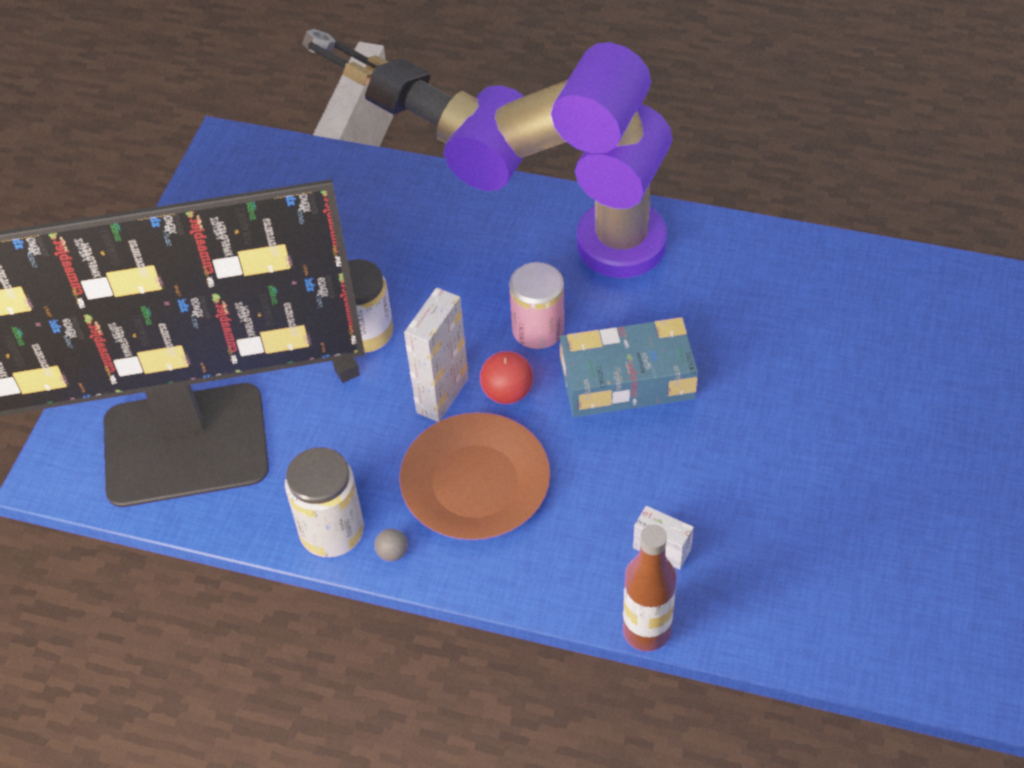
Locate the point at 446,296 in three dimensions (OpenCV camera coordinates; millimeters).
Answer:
(-86, -115, 2022)

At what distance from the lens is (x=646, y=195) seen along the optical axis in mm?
2184

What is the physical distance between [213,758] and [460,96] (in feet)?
4.387

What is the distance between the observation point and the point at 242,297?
1.889 m

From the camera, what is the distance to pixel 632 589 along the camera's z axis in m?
1.806

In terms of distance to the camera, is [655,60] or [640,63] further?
[655,60]

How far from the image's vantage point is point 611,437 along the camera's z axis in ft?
6.893

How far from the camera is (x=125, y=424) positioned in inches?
83.94

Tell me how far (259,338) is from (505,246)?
1.615 feet

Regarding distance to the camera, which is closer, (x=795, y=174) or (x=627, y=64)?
(x=627, y=64)

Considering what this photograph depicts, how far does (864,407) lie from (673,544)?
0.372m

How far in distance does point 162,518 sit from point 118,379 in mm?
205

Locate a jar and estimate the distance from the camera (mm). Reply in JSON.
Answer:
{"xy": [324, 501], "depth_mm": 1900}

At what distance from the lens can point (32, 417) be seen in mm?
3259

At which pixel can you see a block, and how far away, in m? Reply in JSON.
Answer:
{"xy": [346, 369], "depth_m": 2.152}

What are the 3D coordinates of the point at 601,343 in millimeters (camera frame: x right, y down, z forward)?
(123, -55, 2114)

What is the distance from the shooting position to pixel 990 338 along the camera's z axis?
2.175 metres

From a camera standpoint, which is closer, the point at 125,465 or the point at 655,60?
the point at 125,465

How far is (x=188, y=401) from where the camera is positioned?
2.051 m
